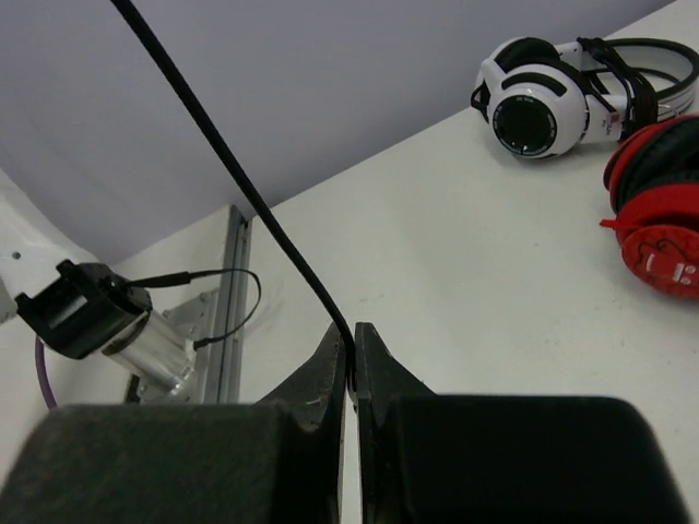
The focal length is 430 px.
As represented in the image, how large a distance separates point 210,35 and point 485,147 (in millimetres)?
368

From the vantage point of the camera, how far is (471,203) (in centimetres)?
46.0

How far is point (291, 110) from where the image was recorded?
1.989 feet

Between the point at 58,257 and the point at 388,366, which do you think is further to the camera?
the point at 58,257

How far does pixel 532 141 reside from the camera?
16.55 inches

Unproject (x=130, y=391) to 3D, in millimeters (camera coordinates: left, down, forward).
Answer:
(267, 150, 506)

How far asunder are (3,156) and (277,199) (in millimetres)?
387

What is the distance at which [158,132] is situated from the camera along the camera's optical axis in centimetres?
60.5

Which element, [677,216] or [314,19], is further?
[314,19]

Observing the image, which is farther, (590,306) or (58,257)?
(58,257)

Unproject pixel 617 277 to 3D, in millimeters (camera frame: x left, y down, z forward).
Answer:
(-204, 10, 330)

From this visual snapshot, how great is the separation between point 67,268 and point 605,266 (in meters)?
0.454

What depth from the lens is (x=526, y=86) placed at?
397 mm

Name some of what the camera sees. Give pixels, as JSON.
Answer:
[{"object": "thin black cable", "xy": [243, 178]}]

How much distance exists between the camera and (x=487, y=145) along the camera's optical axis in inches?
20.13

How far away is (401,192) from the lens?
52.8 cm

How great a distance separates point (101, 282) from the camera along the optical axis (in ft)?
1.255

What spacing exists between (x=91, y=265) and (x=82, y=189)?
1.099 ft
